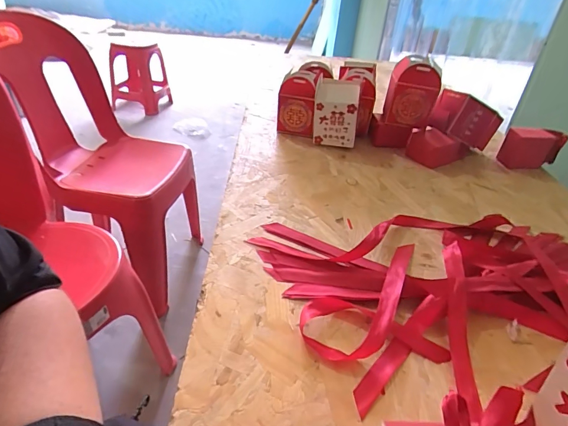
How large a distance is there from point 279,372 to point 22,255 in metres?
0.232

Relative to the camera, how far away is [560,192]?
0.640m

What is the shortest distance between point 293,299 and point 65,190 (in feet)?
2.801

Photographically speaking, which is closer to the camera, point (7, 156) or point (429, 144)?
point (429, 144)

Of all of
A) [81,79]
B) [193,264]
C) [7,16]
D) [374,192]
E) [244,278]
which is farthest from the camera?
[193,264]

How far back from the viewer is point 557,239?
1.716 ft

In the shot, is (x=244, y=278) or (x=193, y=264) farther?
(x=193, y=264)

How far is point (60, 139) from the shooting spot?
115.0cm

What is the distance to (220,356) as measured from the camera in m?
0.341

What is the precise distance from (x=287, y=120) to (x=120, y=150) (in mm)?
723

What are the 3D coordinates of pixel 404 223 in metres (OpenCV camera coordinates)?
(0.171, 0.016, 0.525)

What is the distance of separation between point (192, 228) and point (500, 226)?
119.1 cm

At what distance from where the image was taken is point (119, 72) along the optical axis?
2488 mm

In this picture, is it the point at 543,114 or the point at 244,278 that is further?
the point at 543,114

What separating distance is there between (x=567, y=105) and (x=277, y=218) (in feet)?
3.048

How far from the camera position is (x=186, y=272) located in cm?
138.7

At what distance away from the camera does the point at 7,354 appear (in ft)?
0.757

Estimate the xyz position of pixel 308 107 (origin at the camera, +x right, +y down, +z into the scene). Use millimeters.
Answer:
(48, -208, 722)

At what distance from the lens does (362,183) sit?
0.620 m

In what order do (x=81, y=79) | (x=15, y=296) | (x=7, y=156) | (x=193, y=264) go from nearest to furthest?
1. (x=15, y=296)
2. (x=7, y=156)
3. (x=81, y=79)
4. (x=193, y=264)

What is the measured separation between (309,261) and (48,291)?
0.888 feet

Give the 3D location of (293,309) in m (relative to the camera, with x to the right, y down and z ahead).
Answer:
(0.010, 0.103, 0.392)

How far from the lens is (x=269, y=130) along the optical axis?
768 millimetres
